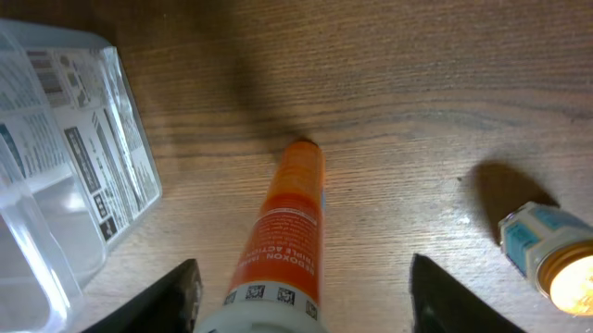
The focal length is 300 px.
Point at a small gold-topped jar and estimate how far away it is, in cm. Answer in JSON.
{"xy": [547, 254], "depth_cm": 15.4}
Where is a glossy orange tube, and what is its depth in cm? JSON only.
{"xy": [283, 232], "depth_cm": 9.3}
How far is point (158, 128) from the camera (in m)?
0.193
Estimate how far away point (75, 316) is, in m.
0.118
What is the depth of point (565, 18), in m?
0.152
